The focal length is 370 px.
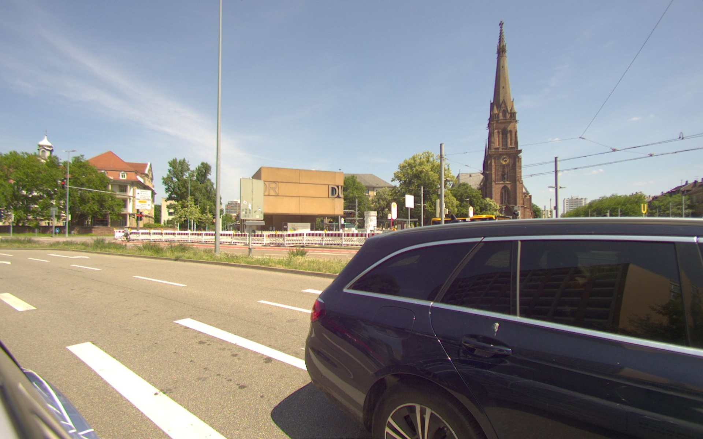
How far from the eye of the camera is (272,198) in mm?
37833

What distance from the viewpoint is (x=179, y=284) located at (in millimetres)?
9443

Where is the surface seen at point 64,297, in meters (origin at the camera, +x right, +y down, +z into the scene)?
(-6.12, 1.67, 7.95)

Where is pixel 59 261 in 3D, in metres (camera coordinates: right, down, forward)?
(-13.33, 1.96, 17.00)

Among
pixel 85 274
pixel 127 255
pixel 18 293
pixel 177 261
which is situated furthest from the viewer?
pixel 127 255

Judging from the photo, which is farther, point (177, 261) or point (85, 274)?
point (177, 261)

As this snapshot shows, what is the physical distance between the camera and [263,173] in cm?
3752

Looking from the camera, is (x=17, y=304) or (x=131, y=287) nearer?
(x=17, y=304)

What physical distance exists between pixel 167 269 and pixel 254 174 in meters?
30.0

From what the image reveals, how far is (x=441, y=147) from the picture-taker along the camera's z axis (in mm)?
25262

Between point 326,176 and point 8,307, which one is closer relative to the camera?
point 8,307

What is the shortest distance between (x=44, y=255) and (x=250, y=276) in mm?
17801

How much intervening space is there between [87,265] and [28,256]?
28.4 ft

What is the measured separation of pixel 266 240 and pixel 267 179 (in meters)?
8.19

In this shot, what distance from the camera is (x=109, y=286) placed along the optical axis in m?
9.18

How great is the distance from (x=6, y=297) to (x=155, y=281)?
2.97 metres

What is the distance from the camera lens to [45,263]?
637 inches

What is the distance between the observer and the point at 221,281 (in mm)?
9665

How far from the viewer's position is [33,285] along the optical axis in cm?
974

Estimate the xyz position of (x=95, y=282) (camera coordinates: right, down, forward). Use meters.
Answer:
(-6.90, 1.73, 10.08)

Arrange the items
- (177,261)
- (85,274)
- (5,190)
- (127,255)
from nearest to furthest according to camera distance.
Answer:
1. (85,274)
2. (177,261)
3. (127,255)
4. (5,190)

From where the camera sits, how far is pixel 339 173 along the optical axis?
4065cm

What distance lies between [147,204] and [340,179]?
24411mm
